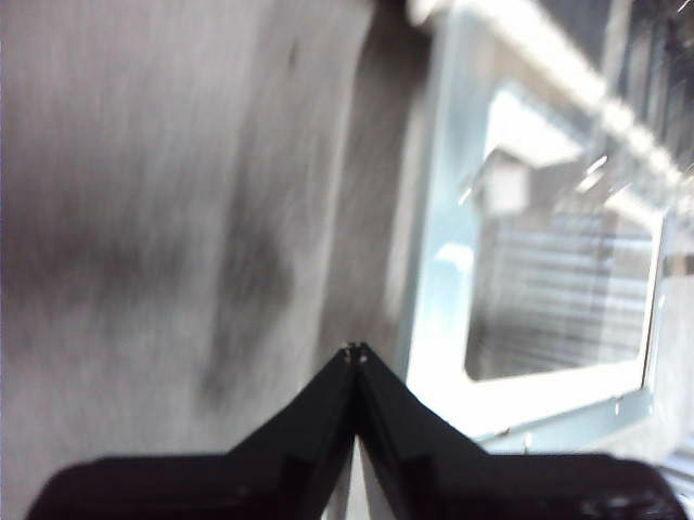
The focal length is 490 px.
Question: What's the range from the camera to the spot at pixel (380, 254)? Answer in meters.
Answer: It's about 0.195 meters away.

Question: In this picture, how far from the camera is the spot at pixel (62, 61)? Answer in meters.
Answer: About 0.116 meters.

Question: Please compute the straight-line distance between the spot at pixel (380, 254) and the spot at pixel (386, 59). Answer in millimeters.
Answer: Straight line: 74 millimeters.

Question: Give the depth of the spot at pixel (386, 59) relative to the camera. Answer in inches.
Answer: The spot at pixel (386, 59) sits about 7.4 inches away.

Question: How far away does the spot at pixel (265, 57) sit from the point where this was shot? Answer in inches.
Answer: 6.0 inches, roughly.

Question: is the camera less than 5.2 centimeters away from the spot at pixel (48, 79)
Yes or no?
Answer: No

